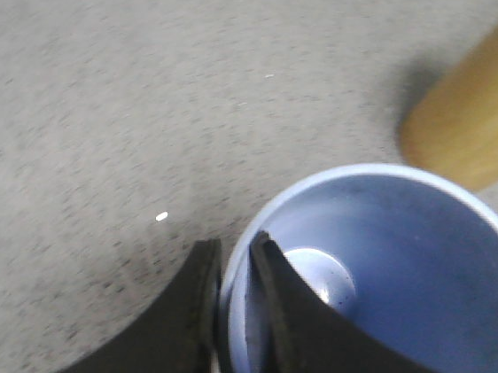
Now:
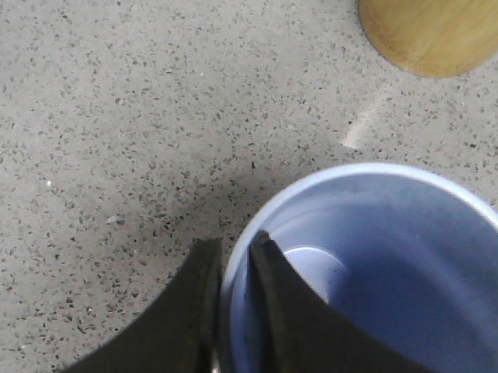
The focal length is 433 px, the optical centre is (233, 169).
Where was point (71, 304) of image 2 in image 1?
hidden
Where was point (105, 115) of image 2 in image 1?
[209, 177]
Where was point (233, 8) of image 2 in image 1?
[308, 120]
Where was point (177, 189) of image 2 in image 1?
hidden
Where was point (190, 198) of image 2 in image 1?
hidden
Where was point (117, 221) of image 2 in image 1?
hidden
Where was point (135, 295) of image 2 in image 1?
hidden
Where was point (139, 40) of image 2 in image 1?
[240, 129]
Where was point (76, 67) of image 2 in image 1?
[194, 140]
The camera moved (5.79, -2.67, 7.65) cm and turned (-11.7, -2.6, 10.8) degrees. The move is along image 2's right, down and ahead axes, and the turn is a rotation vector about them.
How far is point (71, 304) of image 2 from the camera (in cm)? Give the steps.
Same point in image 1: hidden, so can't triangulate
Estimated depth ~ 20.0 cm
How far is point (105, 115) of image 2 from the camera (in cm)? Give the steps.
Same point in image 1: (209, 177)
Lens distortion: small
With the camera's turn undone = (209, 177) rotated by (11.7, 2.6, -10.8) degrees = (222, 91)
Parallax in x = 222 - 105 = 117 px
Pixels from centre = 222 - 233 = -11 px
Depth = (focal length * move right - pixels from centre * move ahead) / parallax = (433 * 5.79 - (-11) * 7.65) / 117 = (2507.07 - (-84.15)) / 117 = 2591.22 / 117 = 22.1 cm
